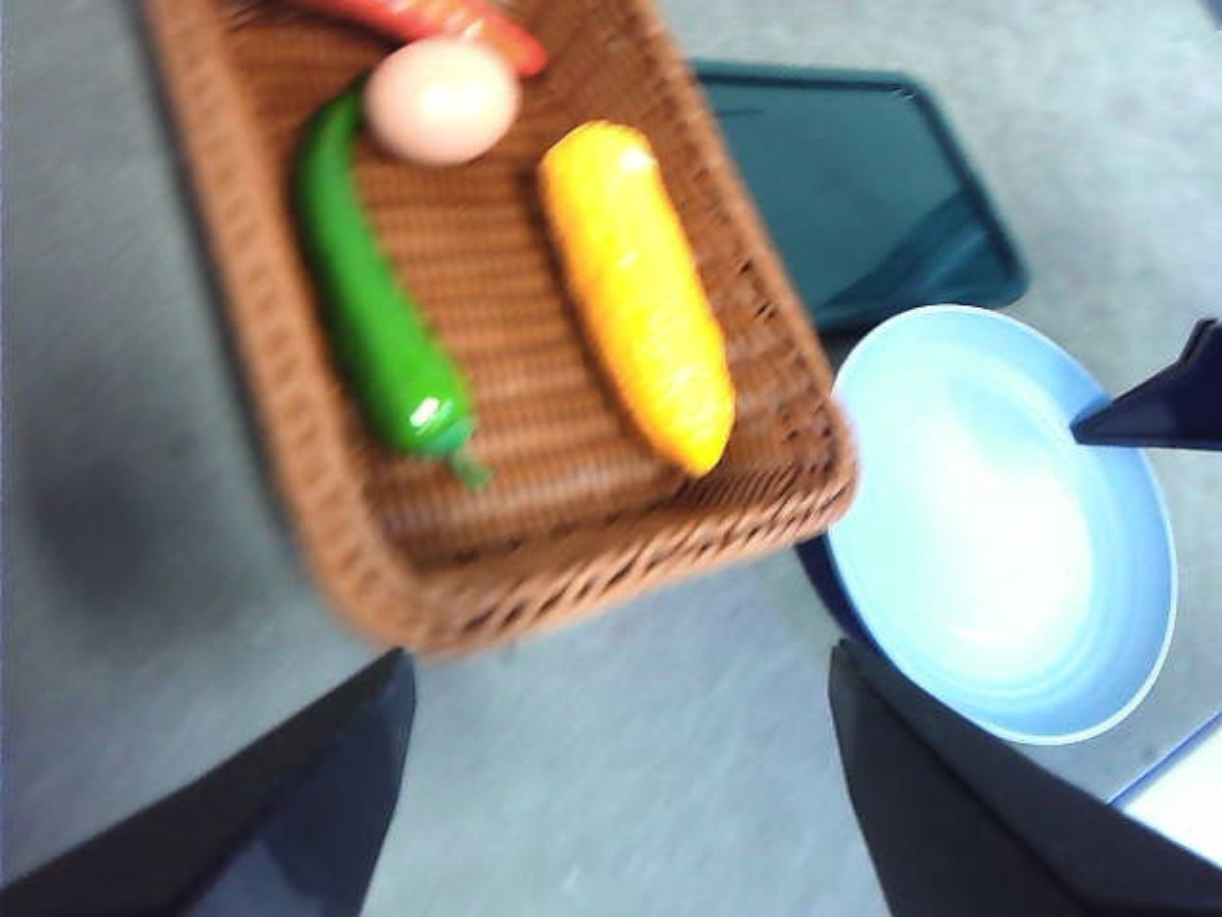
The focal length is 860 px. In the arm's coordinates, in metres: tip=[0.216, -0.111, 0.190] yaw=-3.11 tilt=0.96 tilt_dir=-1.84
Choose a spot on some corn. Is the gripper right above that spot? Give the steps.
Corn: at (634, 291)
Going straight down, the gripper lands at: (397, 838)
Offset right in the picture ~ 0.049 m
Offset up in the picture ~ 0.179 m
Picture right, in the arm's axes = (cos(yaw), sin(yaw)) = (cos(-3.11), sin(-3.11)) = (-1.000, -0.032)
Picture up, in the arm's axes = (-sin(yaw), cos(yaw)) = (0.032, -1.000)
Move = offset right * picture right + offset up * picture up = 0.049 * (-1.000, -0.032) + 0.179 * (0.032, -1.000) = (-0.043, -0.181) m
Goal = tip + move = (0.216, -0.111) + (-0.043, -0.181) = (0.173, -0.292) m
Length of the move = sqrt((-0.043)**2 + (-0.181)**2) = 0.186 m
Lined up (within 0.02 m)? 0.186 >= 0.02, so no
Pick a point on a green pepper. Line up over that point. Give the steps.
Green pepper: at (373, 308)
Going straight down, the gripper lands at: (397, 838)
Offset right in the picture ~ -0.038 m
Offset up in the picture ~ 0.150 m
Picture right, in the arm's axes = (cos(yaw), sin(yaw)) = (cos(-3.11), sin(-3.11)) = (-1.000, -0.032)
Picture up, in the arm's axes = (-sin(yaw), cos(yaw)) = (0.032, -1.000)
Move = offset right * picture right + offset up * picture up = -0.038 * (-1.000, -0.032) + 0.150 * (0.032, -1.000) = (0.043, -0.149) m
Goal = tip + move = (0.216, -0.111) + (0.043, -0.149) = (0.259, -0.260) m
Length of the move = sqrt(0.043**2 + (-0.149)**2) = 0.155 m
Lined up before the move (within 0.02 m)? 0.155 >= 0.02, so no
